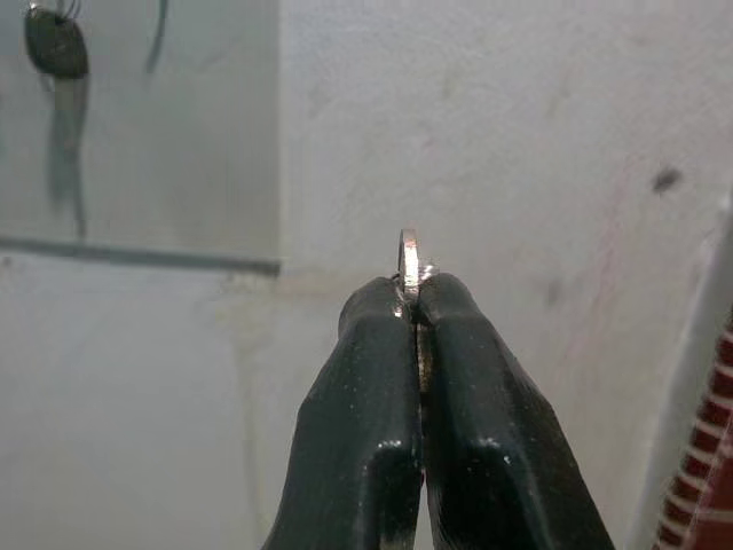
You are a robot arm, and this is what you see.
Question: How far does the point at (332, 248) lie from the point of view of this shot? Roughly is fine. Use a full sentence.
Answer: The point at (332, 248) appears at a camera distance of 13 in.

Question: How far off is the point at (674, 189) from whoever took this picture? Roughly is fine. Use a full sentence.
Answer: In this image, the depth of the point at (674, 189) is roughly 11 in.

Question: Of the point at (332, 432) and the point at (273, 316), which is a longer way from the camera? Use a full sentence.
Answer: In this photo, of the point at (332, 432) and the point at (273, 316), the more distant one is the point at (273, 316).

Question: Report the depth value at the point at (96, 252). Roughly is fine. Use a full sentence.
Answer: Looking through the camera, the point at (96, 252) is about 14 in away.

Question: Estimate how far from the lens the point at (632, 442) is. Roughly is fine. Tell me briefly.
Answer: The depth at the point at (632, 442) is 13 in.

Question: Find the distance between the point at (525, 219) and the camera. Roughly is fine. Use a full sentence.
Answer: Seen from the camera, the point at (525, 219) lies at a depth of 12 in.

